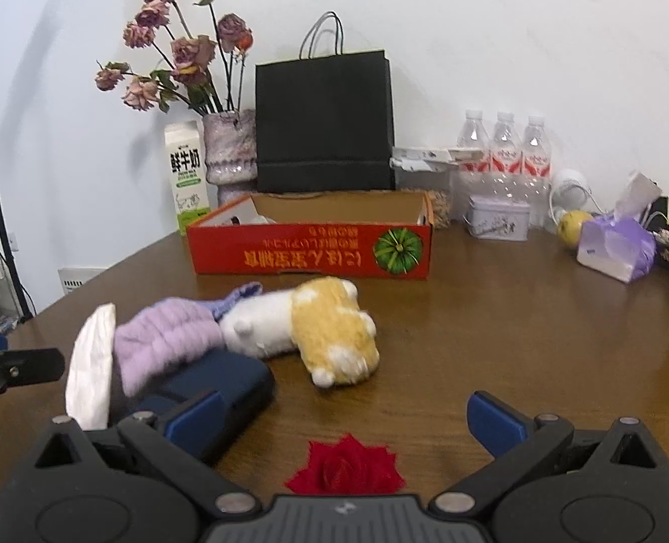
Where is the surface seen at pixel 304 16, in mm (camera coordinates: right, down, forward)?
(-66, -537, 649)

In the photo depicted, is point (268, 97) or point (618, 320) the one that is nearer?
point (618, 320)

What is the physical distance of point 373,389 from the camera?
26.7 cm

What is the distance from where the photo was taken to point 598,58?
1.686 ft

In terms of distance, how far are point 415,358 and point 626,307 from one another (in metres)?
0.29

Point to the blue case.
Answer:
(225, 390)

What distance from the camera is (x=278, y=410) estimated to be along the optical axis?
24.9cm

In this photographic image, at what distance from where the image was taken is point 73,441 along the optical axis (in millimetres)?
63

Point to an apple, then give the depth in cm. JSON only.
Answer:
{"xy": [572, 224], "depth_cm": 50.6}

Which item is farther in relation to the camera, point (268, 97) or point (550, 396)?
point (268, 97)

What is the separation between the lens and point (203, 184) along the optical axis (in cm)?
70.5

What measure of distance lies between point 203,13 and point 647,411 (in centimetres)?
103.0

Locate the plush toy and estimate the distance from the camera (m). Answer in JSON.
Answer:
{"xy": [326, 330], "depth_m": 0.259}

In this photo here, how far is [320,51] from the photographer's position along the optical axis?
675 millimetres

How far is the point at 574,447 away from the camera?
70 millimetres

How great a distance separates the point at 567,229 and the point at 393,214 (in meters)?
0.30

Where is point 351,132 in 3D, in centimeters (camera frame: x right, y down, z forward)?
(2.8, -24.1, 61.6)

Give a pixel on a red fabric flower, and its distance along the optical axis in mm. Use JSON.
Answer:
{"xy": [346, 468], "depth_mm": 162}

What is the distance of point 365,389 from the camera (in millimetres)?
268

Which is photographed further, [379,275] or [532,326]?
[379,275]

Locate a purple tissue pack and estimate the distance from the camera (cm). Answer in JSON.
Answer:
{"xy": [615, 244], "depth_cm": 41.9}

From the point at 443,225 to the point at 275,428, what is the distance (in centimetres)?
51.1
